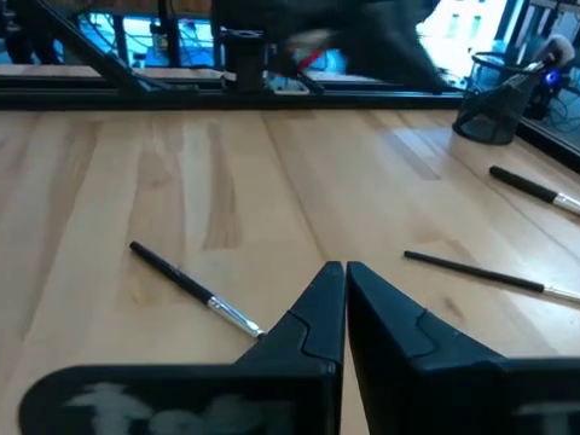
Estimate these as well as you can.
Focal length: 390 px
Tell me the distance between the camera and the point at (387, 168). (Unit: cm) Tell me briefly. Roughly 41.8 cm.
camera to the point at (429, 306) longer than camera to the point at (349, 329)? (yes/no) yes
Need the farther of the point at (331, 168) and the point at (256, 313) from the camera. Answer in a sentence. My answer is the point at (331, 168).
From where this photo was taken, how far away is the point at (67, 343) (cm)? Answer in a sentence. It's about 22.3 cm away.
Report the depth value at the point at (307, 116). (Unit: cm) Tell me briefly. Somewhere near 52.3 cm.
